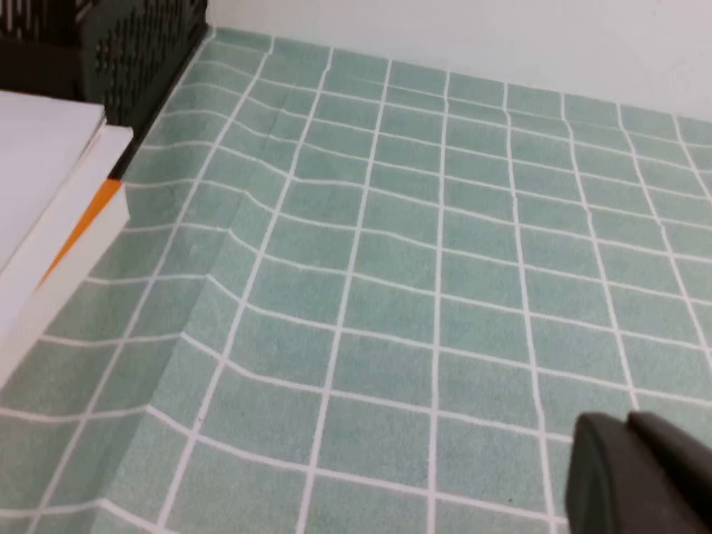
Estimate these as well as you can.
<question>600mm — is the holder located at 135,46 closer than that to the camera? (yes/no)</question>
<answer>yes</answer>
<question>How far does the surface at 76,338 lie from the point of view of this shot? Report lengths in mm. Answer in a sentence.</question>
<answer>The camera sees the surface at 76,338 at a depth of 288mm.</answer>
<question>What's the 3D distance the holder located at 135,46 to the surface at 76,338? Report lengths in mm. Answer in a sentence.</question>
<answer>From the holder located at 135,46 to the surface at 76,338 it is 171mm.</answer>
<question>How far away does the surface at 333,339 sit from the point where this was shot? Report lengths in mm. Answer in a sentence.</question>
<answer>The distance between the lens and the surface at 333,339 is 319mm.</answer>
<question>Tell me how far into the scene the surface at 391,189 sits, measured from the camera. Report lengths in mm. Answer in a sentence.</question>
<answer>Looking through the camera, the surface at 391,189 is about 424mm away.</answer>
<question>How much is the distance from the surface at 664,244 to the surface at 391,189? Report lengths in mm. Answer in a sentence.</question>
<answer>From the surface at 664,244 to the surface at 391,189 it is 181mm.</answer>
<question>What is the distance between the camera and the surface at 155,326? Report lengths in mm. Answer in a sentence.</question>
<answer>As far as I can tell, the surface at 155,326 is 300mm from the camera.</answer>
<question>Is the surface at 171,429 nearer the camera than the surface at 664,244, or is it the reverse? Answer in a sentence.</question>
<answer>Measured from the camera, the closer of the surface at 171,429 and the surface at 664,244 is the surface at 171,429.</answer>
